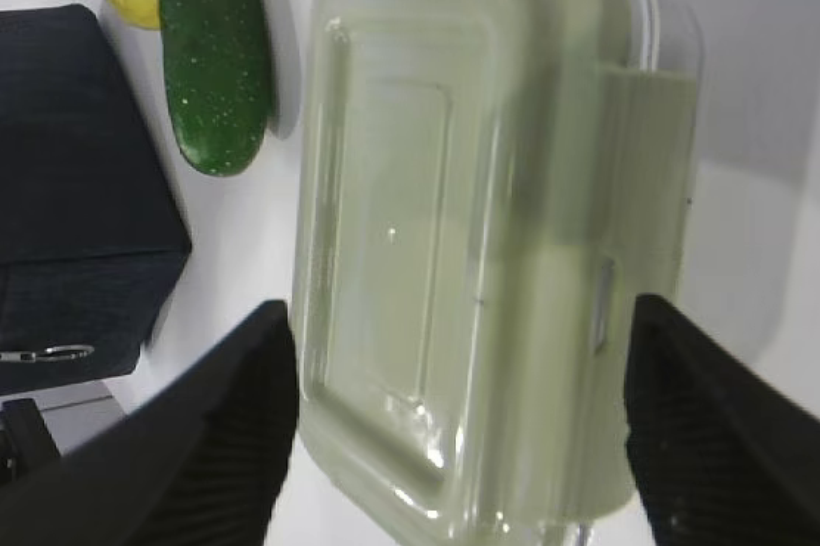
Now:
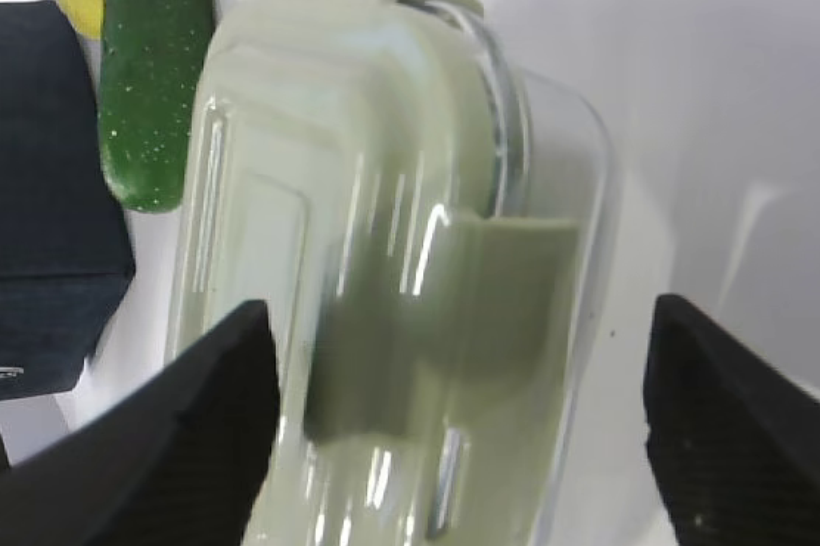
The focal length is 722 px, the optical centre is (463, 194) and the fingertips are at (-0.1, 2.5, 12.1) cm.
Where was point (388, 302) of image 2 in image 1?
[541, 157]
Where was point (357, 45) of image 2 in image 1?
out of view
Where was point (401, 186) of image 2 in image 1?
[550, 53]
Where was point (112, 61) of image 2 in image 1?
[175, 36]
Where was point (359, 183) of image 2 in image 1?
[506, 60]
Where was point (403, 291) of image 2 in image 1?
[558, 139]
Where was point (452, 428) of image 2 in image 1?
[608, 252]
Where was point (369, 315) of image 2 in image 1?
[522, 174]
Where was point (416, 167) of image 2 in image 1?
[563, 34]
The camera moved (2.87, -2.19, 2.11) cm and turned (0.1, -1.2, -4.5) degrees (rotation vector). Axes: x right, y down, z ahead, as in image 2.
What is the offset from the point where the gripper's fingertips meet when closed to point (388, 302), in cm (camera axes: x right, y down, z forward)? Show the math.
In image 1: (541, 157)
Lens distortion: small
Corrected for the turn = (541, 157) rotated by (-0.1, 1.2, 4.5) degrees = (559, 165)
Parallax in x = 559 - 388 = 171 px
Pixels from centre = 559 - 463 = 96 px
Depth = (focal length * move right - pixels from centre * move ahead) / parallax = (722 * 2.87 - 96 * 2.11) / 171 = (2072.14 - 202.56) / 171 = 1869.58 / 171 = 10.9 cm
Right of the camera = (x - centre x) * depth / focal length = (388 - 463) * 10.9 / 722 = -1.1 cm
Down from the camera = (y - centre y) * depth / focal length = (302 - 194) * 10.9 / 722 = 1.6 cm
Offset = (right, down, depth) - fingertips = (-1.1, 1.6, 10.9) - (-0.1, 2.5, 12.1) = (-1.0, -0.9, -1.2) cm
If I closed now, would that point be between the fingertips? maybe
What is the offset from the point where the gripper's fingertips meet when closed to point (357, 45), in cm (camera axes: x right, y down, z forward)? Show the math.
In image 1: out of view, so can't triangulate
Depth by eye ≈ 11.4 cm
Right of the camera = (x - centre x) * depth / focal length = (357 - 463) * 11.4 / 722 = -1.7 cm
Down from the camera = (y - centre y) * depth / focal length = (45 - 194) * 11.4 / 722 = -2.4 cm
Offset = (right, down, depth) - fingertips = (-1.7, -2.4, 11.4) - (-0.1, 2.5, 12.1) = (-1.6, -4.9, -0.7) cm
If I closed now, would that point be between the fingertips? no
